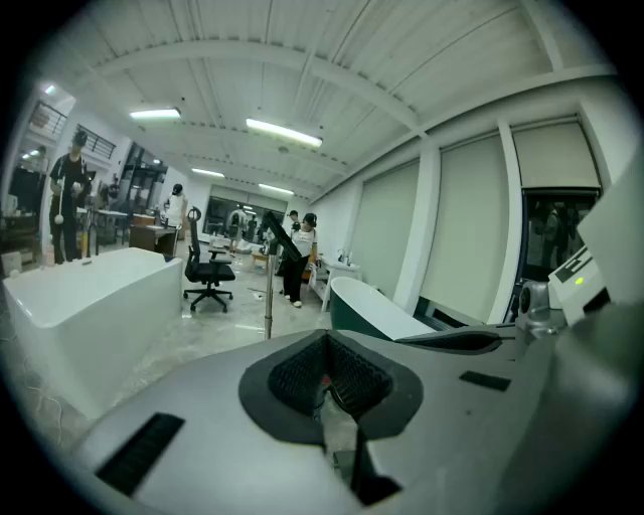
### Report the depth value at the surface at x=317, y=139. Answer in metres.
1.946

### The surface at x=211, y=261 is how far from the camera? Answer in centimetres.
141.8

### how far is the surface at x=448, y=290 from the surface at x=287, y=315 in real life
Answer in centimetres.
193.0

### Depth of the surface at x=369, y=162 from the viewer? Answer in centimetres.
250.5

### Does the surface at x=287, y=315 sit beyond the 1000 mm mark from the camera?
yes

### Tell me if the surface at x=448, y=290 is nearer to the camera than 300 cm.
yes

